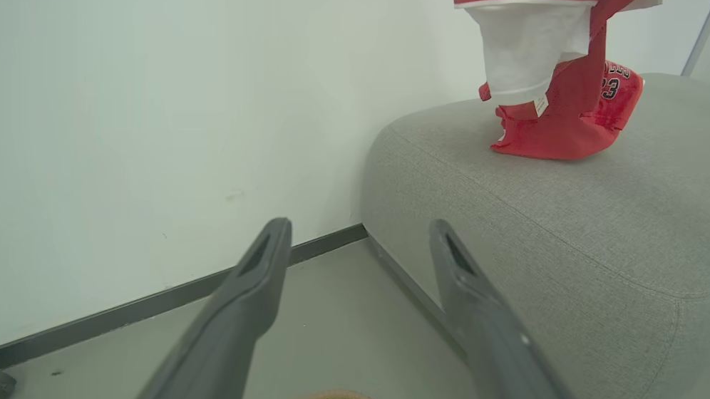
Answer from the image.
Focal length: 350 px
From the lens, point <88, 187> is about 51.1 cm away.
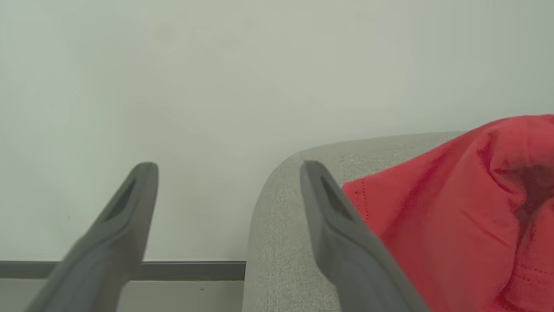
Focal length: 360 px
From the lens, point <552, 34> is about 43.7 cm away.
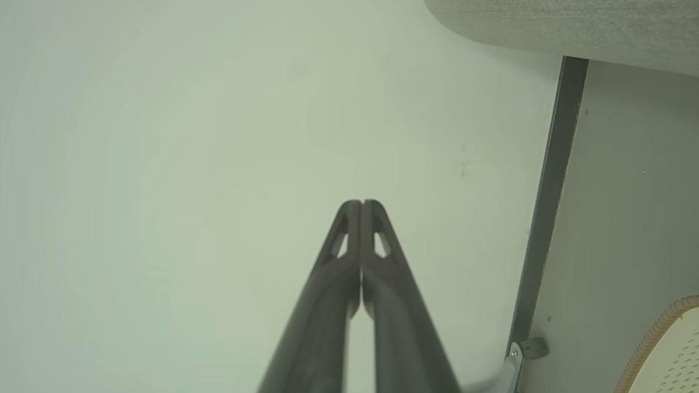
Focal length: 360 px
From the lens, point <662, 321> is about 35.4 cm away.
